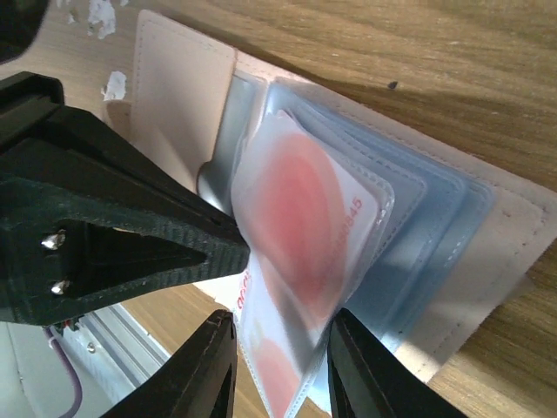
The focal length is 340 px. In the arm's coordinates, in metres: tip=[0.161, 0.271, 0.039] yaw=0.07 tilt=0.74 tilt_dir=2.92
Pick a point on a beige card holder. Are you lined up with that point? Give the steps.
Beige card holder: pixel (184, 69)
Going straight down, the gripper lands at: (299, 314)
Offset right in the picture ≈ -0.073 m
Offset up in the picture ≈ 0.077 m
Picture right, in the arm's axes = (cos(yaw), sin(yaw)) = (cos(0.07), sin(0.07)) = (0.998, 0.070)
Picture up, in the arm's axes = (-sin(yaw), cos(yaw)) = (-0.070, 0.998)
Move = offset right × picture right + offset up × picture up = -0.073 × (0.998, 0.070) + 0.077 × (-0.070, 0.998) = (-0.078, 0.072) m
New position = tip + move = (0.161, 0.271) + (-0.078, 0.072) = (0.083, 0.343) m
Length of the move = √((-0.078)² + 0.072²) = 0.106 m
Lined up (within 0.02 m)? 0.106 ≥ 0.02, so no
